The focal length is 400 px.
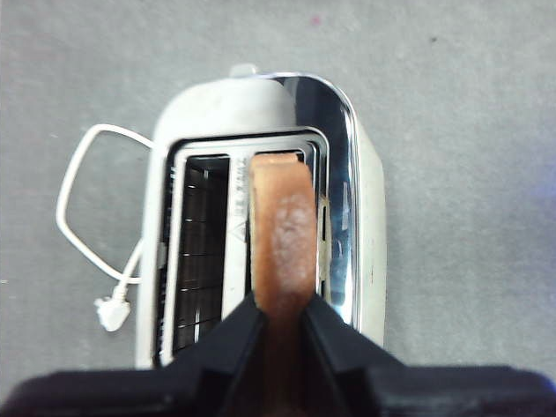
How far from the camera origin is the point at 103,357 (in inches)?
20.47

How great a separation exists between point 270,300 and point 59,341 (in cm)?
55.6

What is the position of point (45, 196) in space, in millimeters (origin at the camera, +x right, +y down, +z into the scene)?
(-333, -18, 580)

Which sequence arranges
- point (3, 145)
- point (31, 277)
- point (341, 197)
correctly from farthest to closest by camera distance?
1. point (3, 145)
2. point (31, 277)
3. point (341, 197)

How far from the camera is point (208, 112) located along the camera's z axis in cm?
28.2

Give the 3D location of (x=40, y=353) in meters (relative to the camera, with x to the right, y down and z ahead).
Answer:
(-0.327, 0.201, 0.558)

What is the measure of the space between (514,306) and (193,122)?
0.319 m

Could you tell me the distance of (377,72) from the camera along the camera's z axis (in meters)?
0.423

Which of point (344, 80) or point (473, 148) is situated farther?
point (344, 80)

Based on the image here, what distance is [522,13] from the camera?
378 millimetres

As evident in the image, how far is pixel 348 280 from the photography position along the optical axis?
9.29 inches

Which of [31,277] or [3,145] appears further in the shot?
[3,145]

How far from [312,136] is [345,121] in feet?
0.075

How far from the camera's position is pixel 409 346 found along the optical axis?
388 mm

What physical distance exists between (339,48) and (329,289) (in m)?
0.305

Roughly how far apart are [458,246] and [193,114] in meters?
0.270

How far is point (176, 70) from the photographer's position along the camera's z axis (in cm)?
51.8

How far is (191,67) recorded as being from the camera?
0.510 metres

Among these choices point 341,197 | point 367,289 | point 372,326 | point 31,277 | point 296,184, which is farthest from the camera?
point 31,277

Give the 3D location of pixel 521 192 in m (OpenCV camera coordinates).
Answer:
(0.222, -0.015, 0.365)

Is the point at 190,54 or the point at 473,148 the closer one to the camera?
the point at 473,148

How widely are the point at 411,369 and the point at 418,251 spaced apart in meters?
0.357

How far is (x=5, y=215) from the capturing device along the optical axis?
0.607 m
